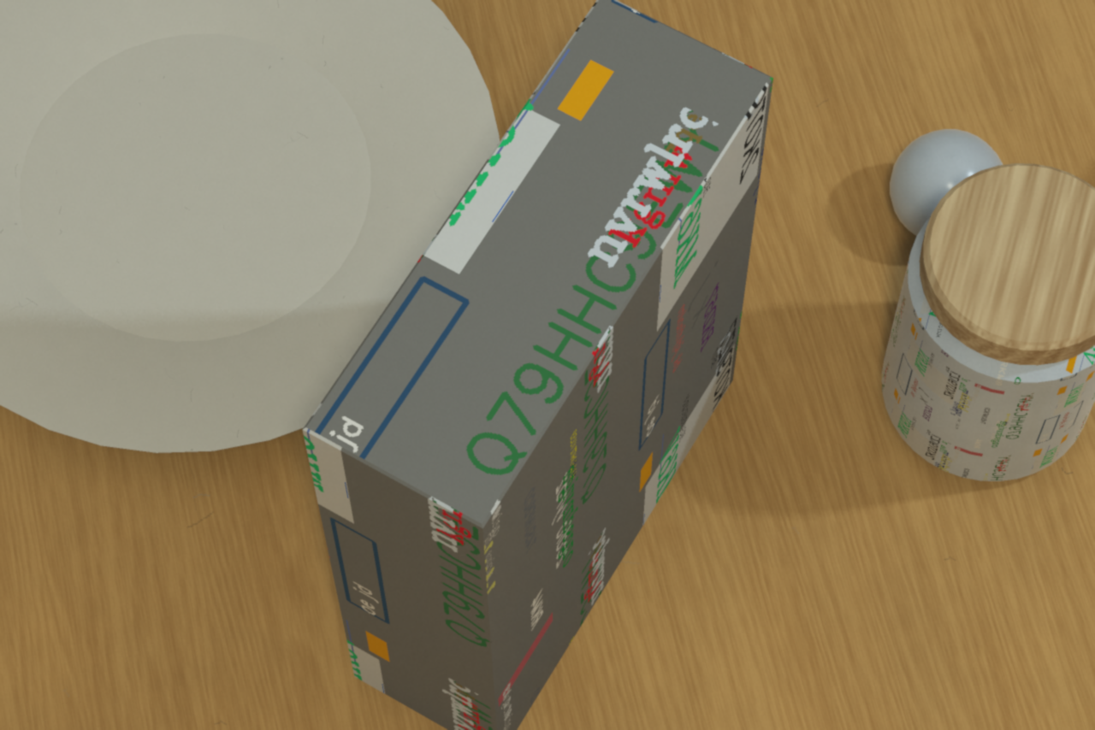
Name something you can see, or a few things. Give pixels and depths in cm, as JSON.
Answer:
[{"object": "plate", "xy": [216, 203], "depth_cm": 103.1}]

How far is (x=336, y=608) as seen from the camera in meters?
0.966

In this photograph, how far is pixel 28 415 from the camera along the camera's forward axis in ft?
3.223

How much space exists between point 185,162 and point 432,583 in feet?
0.928

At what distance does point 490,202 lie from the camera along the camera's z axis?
79.2 centimetres

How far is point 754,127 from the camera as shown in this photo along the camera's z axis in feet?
2.694

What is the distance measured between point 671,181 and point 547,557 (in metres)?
0.130

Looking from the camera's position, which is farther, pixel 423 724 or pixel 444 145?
pixel 444 145

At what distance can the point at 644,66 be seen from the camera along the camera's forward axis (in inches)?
31.95

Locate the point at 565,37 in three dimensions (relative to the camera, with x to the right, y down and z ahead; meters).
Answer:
(0.007, -0.127, 1.066)

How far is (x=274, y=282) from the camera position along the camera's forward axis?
3.336ft

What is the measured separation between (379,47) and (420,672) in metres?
0.268

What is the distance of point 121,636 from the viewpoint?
3.157 feet

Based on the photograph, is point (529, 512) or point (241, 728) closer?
point (529, 512)

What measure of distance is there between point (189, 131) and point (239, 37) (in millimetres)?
45

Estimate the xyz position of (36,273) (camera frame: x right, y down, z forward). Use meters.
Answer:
(-0.189, -0.034, 1.018)

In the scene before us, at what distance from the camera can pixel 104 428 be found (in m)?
0.981

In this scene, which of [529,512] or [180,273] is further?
[180,273]
